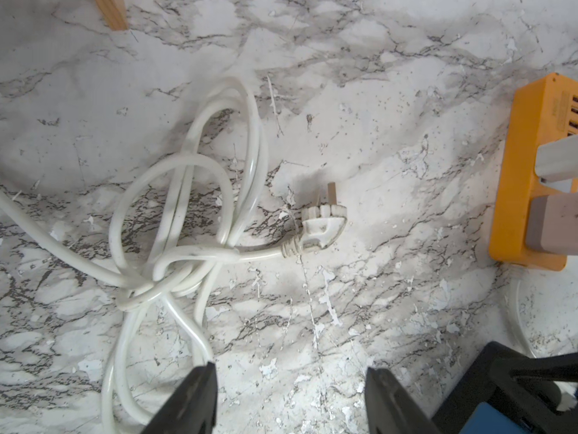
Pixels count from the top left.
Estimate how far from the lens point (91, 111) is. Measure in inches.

8.3 inches or so.

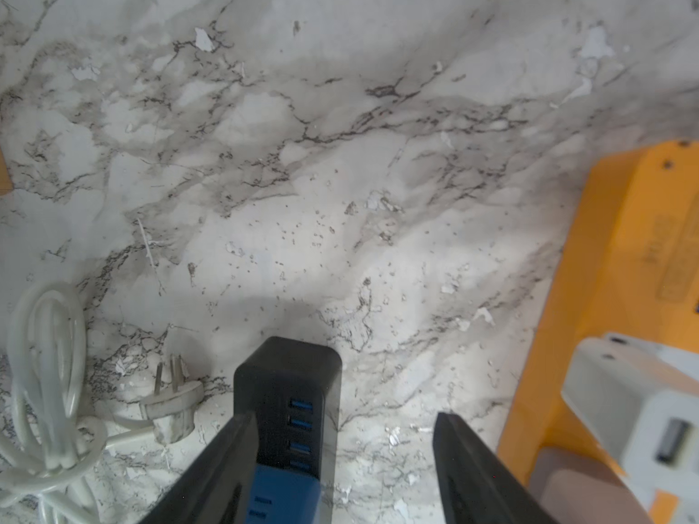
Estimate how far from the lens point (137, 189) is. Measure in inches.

7.1 inches or so.

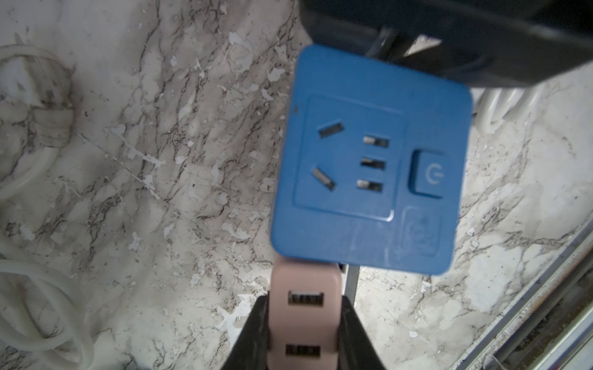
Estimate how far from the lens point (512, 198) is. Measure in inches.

6.7 inches or so.

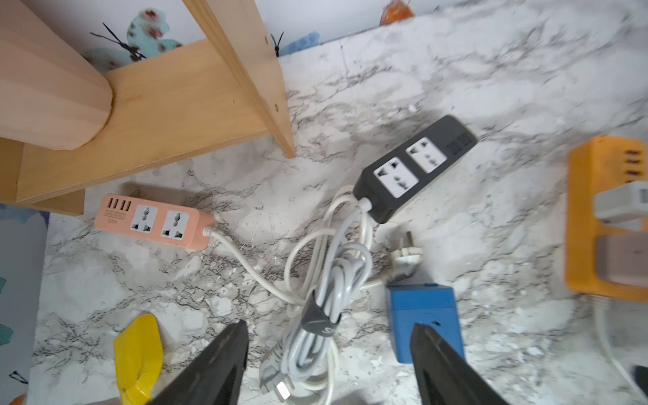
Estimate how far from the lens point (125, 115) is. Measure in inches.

11.4 inches or so.

